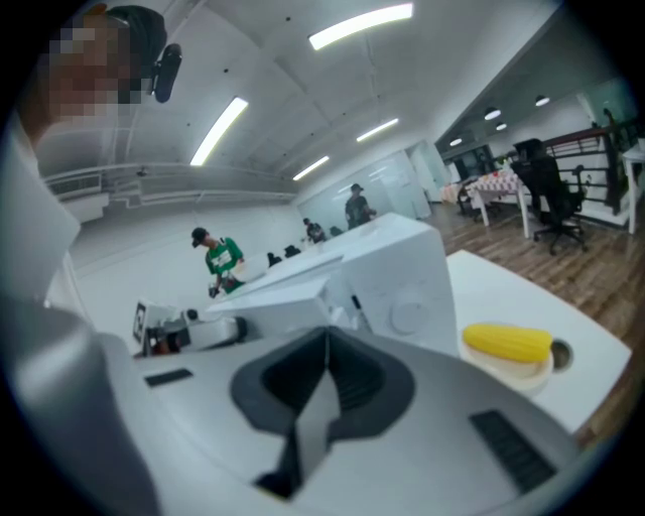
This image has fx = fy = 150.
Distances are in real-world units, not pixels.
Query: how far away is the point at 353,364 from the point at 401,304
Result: 0.08 m
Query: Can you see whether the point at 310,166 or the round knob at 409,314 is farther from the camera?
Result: The point at 310,166
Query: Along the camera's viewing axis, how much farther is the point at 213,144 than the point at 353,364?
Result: 1.46 m
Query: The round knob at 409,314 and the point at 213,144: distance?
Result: 2.67 m
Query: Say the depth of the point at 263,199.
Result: 4.58 m
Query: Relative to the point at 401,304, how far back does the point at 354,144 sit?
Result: 4.24 m
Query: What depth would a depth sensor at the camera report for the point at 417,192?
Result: 4.13 m
